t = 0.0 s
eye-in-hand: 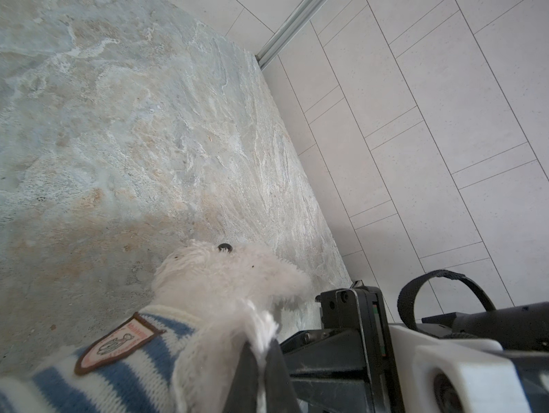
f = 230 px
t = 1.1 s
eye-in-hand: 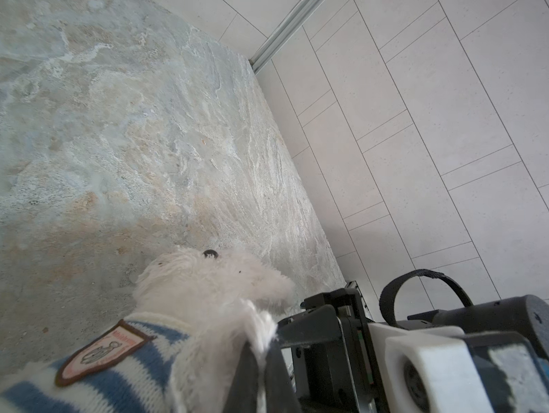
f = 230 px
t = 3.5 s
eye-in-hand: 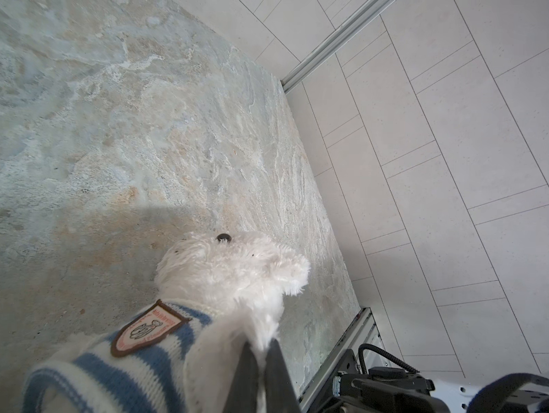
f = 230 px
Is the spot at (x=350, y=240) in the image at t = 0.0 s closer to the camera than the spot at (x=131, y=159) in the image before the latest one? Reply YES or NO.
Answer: NO
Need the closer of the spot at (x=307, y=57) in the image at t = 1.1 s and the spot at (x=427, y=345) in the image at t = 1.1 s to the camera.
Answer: the spot at (x=427, y=345) in the image at t = 1.1 s
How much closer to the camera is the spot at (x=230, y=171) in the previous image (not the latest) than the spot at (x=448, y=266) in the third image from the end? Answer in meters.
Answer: 0.157 meters
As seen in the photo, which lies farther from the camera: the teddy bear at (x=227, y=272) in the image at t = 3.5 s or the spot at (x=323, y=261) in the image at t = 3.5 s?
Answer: the spot at (x=323, y=261) in the image at t = 3.5 s
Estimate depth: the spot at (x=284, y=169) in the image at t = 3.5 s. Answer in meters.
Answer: 0.577 meters
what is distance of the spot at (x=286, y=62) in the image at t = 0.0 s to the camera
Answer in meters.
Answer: 0.753 meters
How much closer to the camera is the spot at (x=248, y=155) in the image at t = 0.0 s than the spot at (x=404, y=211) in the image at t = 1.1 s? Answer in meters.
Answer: 0.147 meters
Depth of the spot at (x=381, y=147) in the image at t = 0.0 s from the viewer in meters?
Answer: 0.650 meters
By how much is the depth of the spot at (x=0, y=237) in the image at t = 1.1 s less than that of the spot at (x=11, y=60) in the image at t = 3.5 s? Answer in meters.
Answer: 0.037 meters
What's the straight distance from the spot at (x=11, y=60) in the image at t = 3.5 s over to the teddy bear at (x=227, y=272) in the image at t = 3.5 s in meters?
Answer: 0.282 meters
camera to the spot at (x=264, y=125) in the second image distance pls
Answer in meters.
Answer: 0.651 meters
